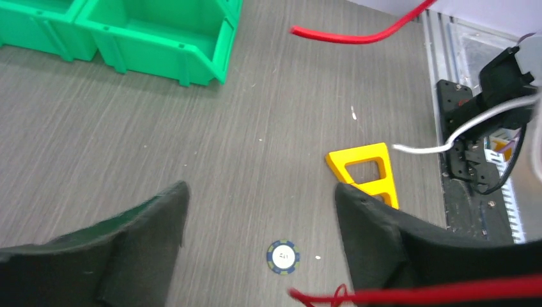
Compared with the jaws, the small round chip is off to the right.
The forward offset of the small round chip from the gripper's fingertips along the gripper's pointing direction is 4.2 cm.
